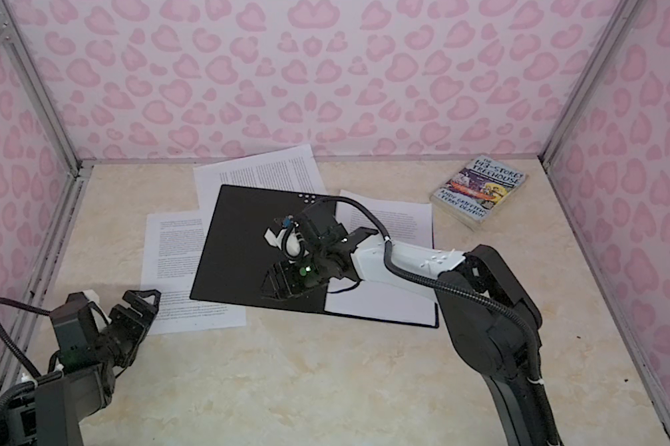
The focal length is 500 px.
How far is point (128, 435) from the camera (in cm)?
82.9
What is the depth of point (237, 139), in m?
1.225
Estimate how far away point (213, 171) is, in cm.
122.4
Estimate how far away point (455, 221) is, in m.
1.113
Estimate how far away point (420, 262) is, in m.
0.642
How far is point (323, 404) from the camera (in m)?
0.863
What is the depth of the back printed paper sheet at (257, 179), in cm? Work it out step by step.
Endpoints: (197, 192), (317, 166)
Real size ~ 29.9 cm
Size in pixels = sqrt((317 - 197)**2 + (192 - 166)**2) = 123 px
Distance = focal length * real size / size in pixels = 500 * 29.9 / 123 = 121.5 cm
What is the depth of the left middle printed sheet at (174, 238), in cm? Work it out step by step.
Endpoints: (143, 238), (204, 238)
Real size ~ 13.3 cm
Size in pixels = 204 - 143 = 61 px
Distance = focal length * real size / size in pixels = 500 * 13.3 / 61 = 109.0 cm
